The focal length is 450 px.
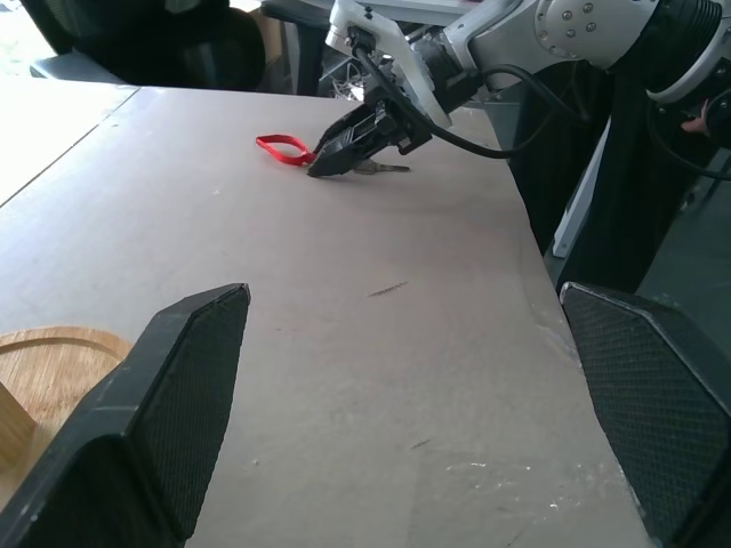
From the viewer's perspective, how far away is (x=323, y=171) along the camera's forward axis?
14.82 inches

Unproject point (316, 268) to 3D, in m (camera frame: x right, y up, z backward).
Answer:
(-0.031, 0.005, -0.293)

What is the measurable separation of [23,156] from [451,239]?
384mm

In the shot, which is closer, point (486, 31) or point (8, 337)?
point (8, 337)

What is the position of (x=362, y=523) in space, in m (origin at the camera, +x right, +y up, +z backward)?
(-0.001, -0.099, -0.178)

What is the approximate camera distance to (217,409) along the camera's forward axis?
0.08 m

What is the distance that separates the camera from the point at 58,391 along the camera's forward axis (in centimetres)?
21.0

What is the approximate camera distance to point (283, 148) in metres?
0.41

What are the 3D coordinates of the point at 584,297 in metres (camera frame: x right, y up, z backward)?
(0.043, -0.004, -0.089)

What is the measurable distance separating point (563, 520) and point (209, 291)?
0.17 metres

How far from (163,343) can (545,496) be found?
0.593ft

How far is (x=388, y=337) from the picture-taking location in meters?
0.25

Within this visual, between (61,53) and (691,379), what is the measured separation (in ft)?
3.96

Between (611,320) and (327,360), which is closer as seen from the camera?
(611,320)

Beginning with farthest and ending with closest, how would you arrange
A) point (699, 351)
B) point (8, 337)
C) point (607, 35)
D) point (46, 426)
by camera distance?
point (607, 35) > point (8, 337) > point (46, 426) > point (699, 351)

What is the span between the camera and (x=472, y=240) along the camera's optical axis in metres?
0.32

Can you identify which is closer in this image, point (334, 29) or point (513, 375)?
point (513, 375)

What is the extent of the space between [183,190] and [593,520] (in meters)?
0.34

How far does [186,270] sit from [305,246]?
0.258 ft

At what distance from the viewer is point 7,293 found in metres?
0.27

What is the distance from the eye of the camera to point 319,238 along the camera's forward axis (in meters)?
0.32

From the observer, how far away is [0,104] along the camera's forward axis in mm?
484

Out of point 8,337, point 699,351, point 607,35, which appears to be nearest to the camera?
point 699,351
